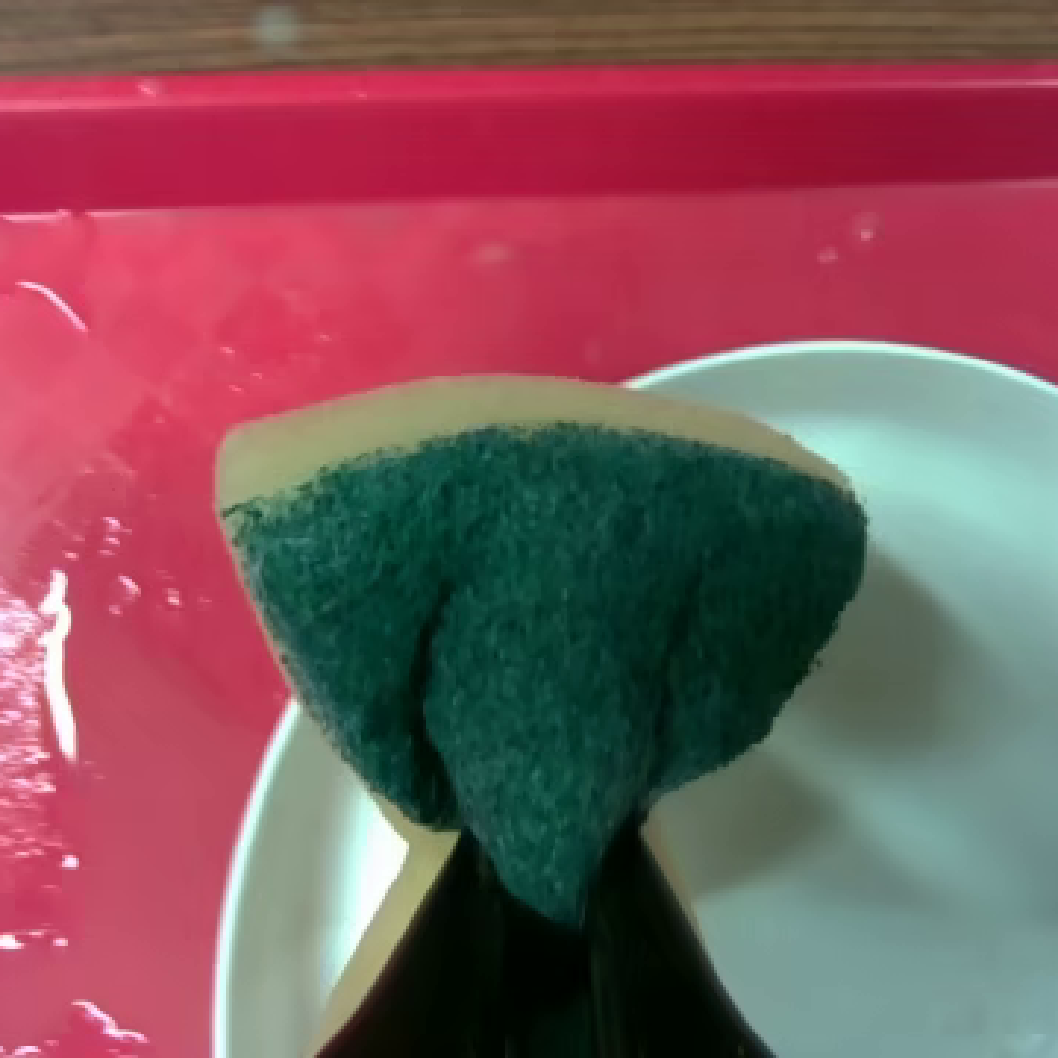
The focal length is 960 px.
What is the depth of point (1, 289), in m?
0.150
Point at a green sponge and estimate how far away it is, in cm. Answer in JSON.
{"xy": [551, 592], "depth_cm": 8.0}
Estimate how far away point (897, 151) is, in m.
0.169
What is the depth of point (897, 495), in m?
0.163
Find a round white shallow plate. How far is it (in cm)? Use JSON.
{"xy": [977, 856], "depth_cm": 15.8}
